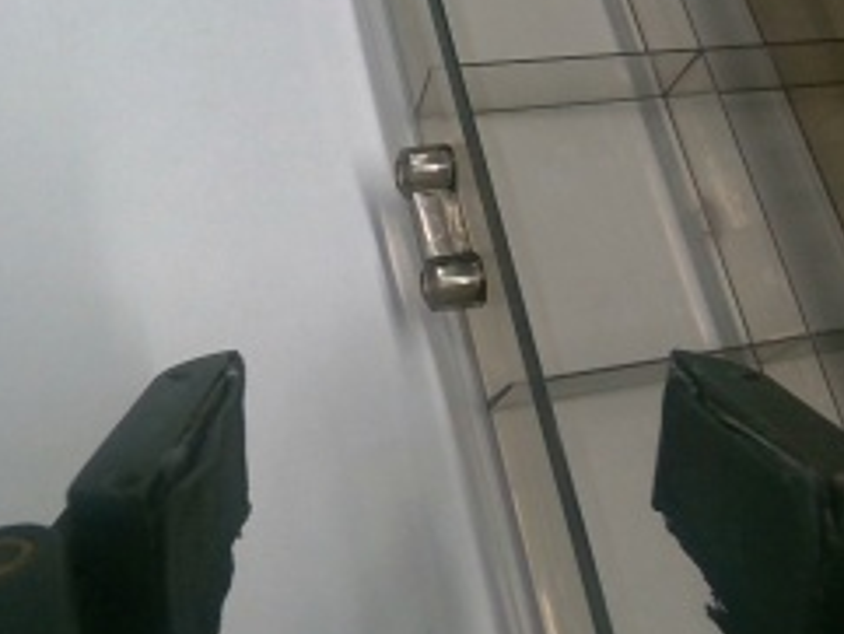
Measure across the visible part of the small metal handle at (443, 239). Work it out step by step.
Physical span ≈ 3.3 cm
Edge pixels: (423, 149), (458, 306)
Span in pixels = √((458 − 423)² + (306 − 149)²) = 161 px
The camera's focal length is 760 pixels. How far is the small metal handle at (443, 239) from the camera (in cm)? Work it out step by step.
Distance = focal length × physical span / span in pixels = 760 × 3.3 / 161 = 15.6 cm
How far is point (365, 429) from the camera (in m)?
0.157
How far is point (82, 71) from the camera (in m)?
0.168
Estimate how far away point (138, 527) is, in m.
0.067
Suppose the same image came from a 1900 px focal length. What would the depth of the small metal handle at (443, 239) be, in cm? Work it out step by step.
Distance = focal length × physical span / span in pixels = 1900 × 3.3 / 161 = 38.9 cm
